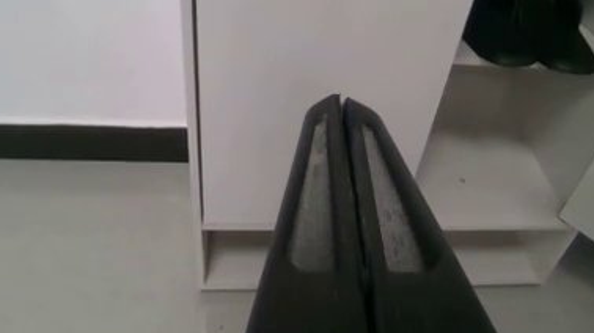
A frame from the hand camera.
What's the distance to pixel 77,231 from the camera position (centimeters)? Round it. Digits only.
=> 60
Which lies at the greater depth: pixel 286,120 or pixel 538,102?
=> pixel 538,102
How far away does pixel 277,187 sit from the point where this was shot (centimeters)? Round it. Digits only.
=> 46
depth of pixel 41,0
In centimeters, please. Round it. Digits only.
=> 54
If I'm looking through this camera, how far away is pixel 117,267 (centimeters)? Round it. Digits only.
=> 57
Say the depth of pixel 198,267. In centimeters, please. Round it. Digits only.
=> 53
